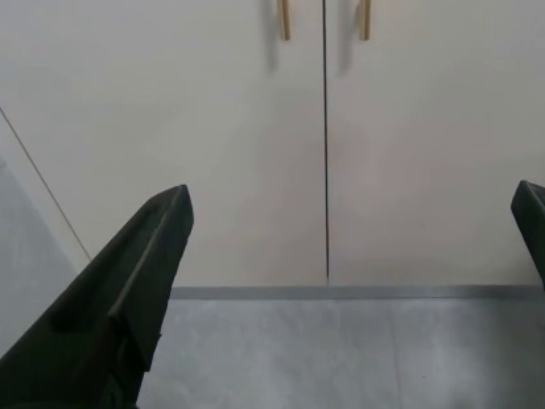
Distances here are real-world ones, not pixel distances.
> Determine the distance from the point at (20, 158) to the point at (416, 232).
My estimate is 60cm.
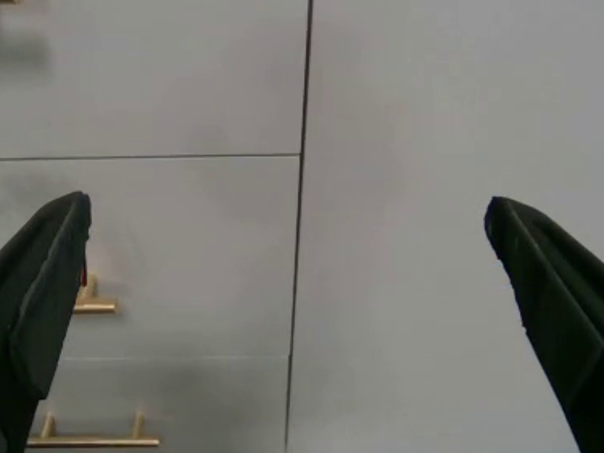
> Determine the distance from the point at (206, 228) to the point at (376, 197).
My estimate is 12cm.
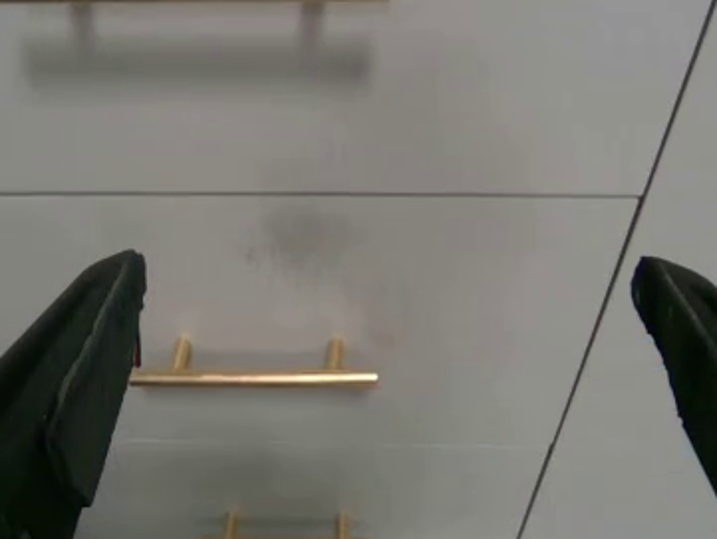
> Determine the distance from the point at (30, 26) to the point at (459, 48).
My estimate is 18cm.
